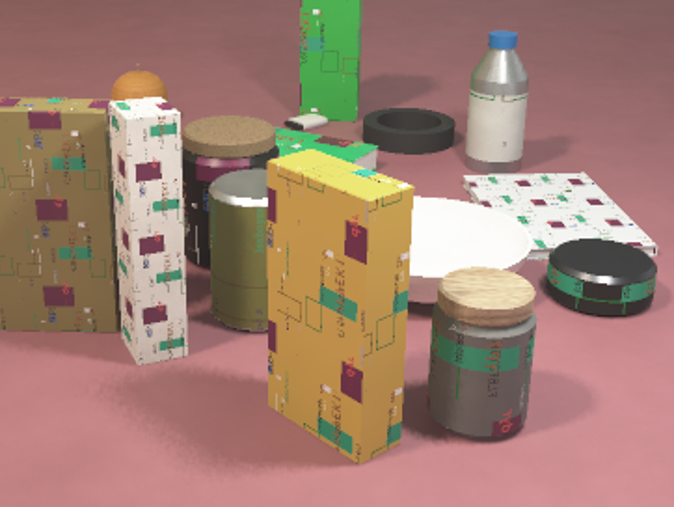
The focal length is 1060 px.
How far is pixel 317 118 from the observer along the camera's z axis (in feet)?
4.283

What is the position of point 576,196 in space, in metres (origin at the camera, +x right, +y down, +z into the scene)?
(0.238, -0.057, 1.073)

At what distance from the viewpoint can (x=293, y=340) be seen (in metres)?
0.682

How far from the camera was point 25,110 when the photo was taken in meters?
0.739

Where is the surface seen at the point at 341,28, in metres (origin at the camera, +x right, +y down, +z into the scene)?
(0.006, -0.273, 1.284)

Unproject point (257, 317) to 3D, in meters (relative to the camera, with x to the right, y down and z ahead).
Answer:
(-0.060, 0.049, 0.808)

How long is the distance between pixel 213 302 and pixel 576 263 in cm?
29.2

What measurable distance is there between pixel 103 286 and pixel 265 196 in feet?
0.463

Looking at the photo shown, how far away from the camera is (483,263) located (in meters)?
0.924

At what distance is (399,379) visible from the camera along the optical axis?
26.20 inches

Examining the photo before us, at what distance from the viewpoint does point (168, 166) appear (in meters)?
0.717

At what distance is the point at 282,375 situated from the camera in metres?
0.701

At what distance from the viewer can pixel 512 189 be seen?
3.573ft

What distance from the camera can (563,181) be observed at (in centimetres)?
111.3

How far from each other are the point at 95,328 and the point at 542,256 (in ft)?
1.314
